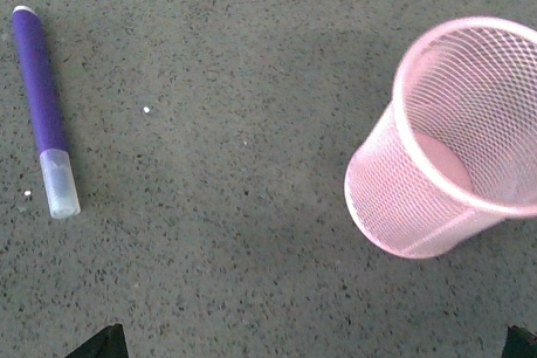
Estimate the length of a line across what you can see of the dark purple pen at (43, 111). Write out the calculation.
True size ≈ 1.5 cm
Edges: (31, 114), (58, 108)
Size in the image = √((58 - 31)² + (114 - 108)²) = 28 px
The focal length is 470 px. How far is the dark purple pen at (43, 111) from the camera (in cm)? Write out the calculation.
Depth = focal length × true size / size in the image = 470 × 1.5 / 28 = 25.2 cm
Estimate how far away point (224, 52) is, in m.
0.292
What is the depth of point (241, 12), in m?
0.302
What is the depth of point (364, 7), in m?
0.313
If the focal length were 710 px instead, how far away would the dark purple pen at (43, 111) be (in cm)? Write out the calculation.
Depth = focal length × true size / size in the image = 710 × 1.5 / 28 = 38.0 cm
